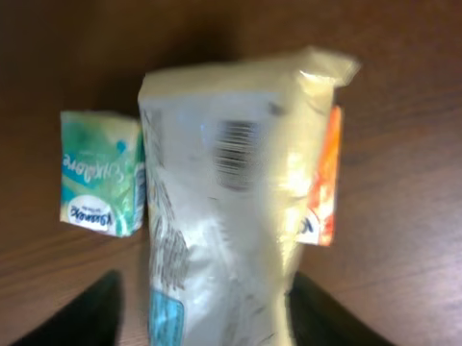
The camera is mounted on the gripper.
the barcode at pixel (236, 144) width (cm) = 1.7
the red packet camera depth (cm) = 16.4
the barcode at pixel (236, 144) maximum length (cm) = 2.9
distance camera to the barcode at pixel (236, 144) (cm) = 13.4
